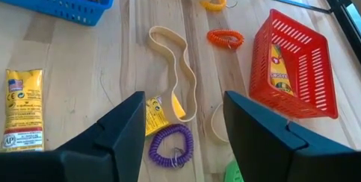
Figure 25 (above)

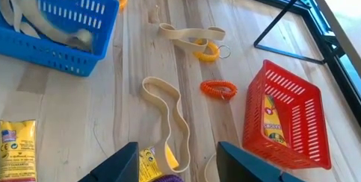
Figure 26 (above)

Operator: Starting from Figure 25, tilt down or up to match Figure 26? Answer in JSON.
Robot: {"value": "up"}
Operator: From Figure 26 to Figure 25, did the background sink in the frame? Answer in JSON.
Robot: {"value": "no"}
